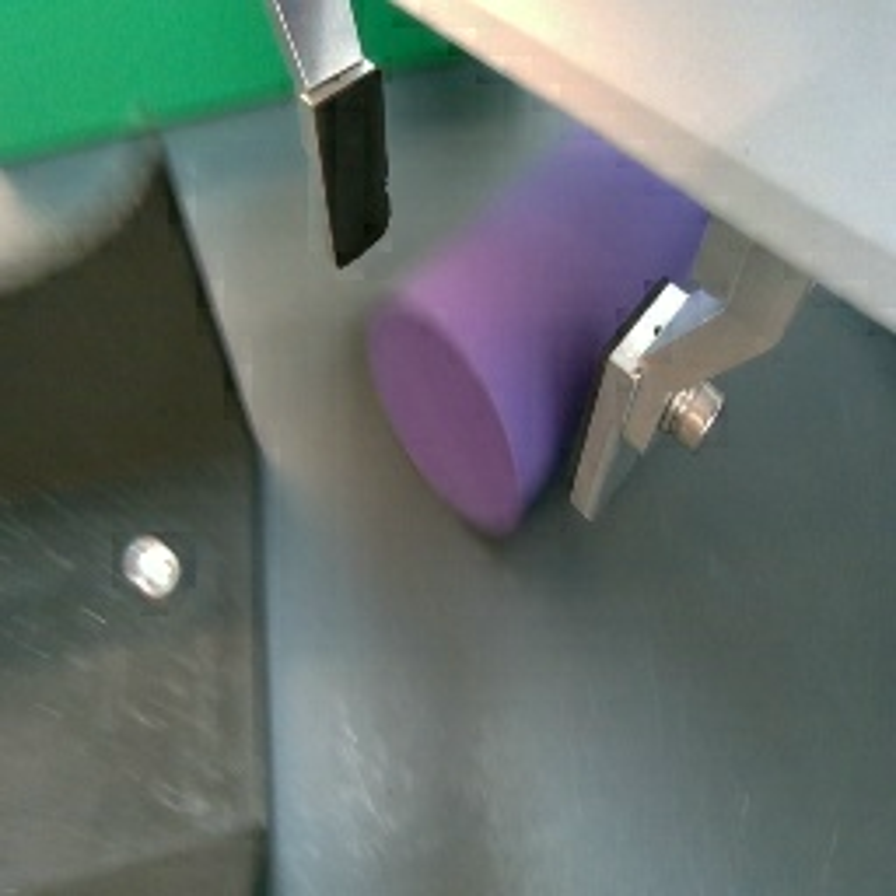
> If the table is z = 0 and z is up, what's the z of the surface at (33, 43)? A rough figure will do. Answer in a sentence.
Measured up from the table, the surface at (33, 43) is at 28 mm.
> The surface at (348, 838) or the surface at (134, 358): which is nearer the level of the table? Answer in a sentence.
Of the surface at (348, 838) and the surface at (134, 358), the surface at (348, 838) is lower.
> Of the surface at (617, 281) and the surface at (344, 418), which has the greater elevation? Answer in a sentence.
Of the surface at (617, 281) and the surface at (344, 418), the surface at (617, 281) is higher.
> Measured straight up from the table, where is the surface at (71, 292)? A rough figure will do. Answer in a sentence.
The surface at (71, 292) is 55 mm above the table.
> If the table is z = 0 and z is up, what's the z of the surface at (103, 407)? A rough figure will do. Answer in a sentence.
The surface at (103, 407) is 28 mm above the table.
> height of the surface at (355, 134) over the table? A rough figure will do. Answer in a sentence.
Measured up from the table, the surface at (355, 134) is at 43 mm.
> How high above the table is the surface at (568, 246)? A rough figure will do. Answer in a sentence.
The surface at (568, 246) is 48 mm above the table.
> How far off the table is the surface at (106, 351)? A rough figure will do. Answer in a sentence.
Relative to the table, the height of the surface at (106, 351) is 42 mm.
